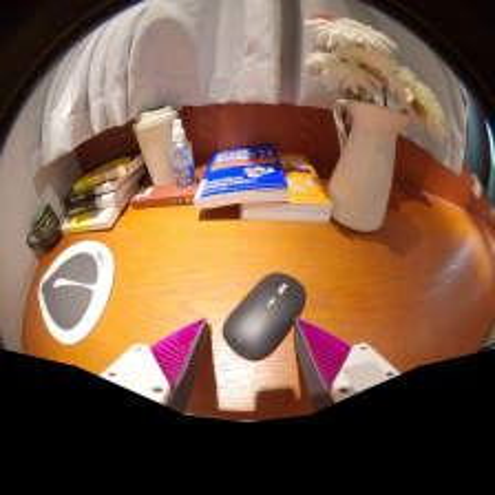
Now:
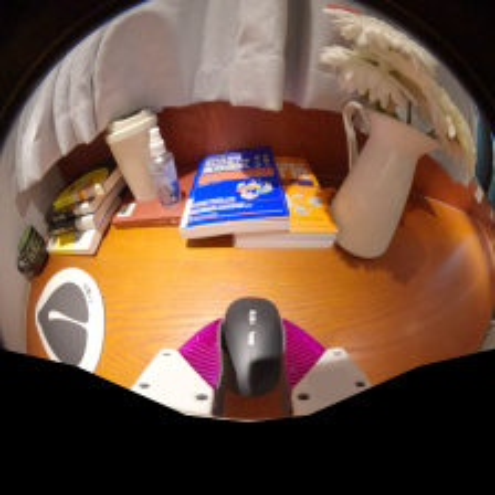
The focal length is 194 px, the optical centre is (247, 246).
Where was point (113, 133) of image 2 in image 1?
[140, 122]
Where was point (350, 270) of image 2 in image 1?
[346, 240]
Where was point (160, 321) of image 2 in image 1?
[168, 277]
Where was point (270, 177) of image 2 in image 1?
[273, 164]
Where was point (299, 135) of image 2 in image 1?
[298, 134]
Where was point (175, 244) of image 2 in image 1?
[188, 217]
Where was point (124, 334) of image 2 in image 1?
[132, 291]
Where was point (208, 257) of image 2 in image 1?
[218, 227]
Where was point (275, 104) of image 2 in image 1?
[273, 99]
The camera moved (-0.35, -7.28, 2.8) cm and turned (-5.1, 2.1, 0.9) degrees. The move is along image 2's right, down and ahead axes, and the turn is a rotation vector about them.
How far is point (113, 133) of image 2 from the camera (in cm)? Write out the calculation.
Same point in image 1: (140, 122)
Lens distortion: too large to triangulate
Depth by eye ≈ 19.1 cm
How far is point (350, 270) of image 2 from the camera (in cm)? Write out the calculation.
Same point in image 1: (346, 240)
Lens distortion: too large to triangulate
Depth by eye ≈ 25.8 cm
